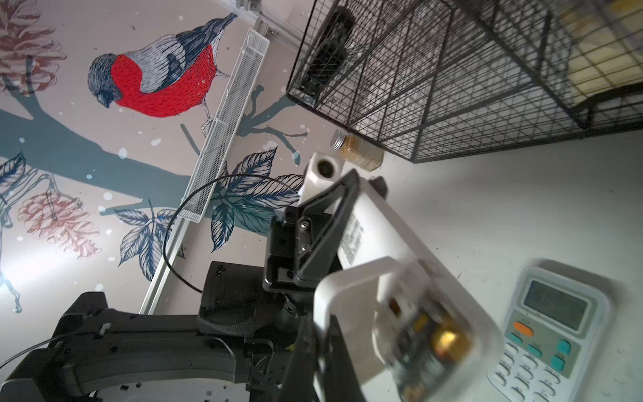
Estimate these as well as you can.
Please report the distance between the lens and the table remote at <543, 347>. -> 17.8 cm
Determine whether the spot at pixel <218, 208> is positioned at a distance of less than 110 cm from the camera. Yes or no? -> yes
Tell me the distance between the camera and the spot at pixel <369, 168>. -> 51.9 cm
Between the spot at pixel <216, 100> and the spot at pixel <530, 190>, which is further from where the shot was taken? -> the spot at pixel <216, 100>
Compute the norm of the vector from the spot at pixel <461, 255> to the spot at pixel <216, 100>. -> 65.5 cm
